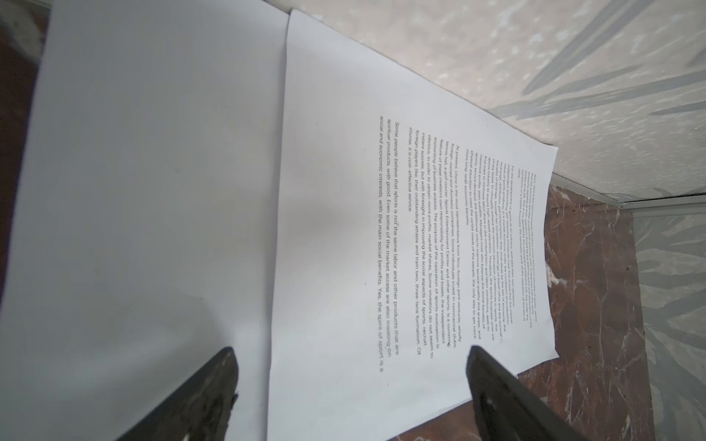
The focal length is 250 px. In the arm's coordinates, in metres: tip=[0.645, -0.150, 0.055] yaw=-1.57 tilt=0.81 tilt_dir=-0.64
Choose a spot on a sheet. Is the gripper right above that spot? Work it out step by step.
Sheet: at (410, 270)
Spot straight below the gripper: (313, 340)
Offset right in the picture ~ 0.066 m
Offset up in the picture ~ 0.030 m
Picture right, in the arm's axes = (cos(yaw), sin(yaw)) = (cos(-1.57), sin(-1.57)) = (0.001, -1.000)
Picture up, in the arm's axes = (-sin(yaw), cos(yaw)) = (1.000, 0.001)
Move = offset right * picture right + offset up * picture up = 0.066 * (0.001, -1.000) + 0.030 * (1.000, 0.001) = (0.030, -0.066) m
Target = tip + move = (0.645, -0.150) + (0.030, -0.066) = (0.675, -0.216) m
Distance to move = sqrt(0.030**2 + (-0.066)**2) = 0.072 m
Lined up (within 0.02 m)? 0.072 >= 0.02, so no
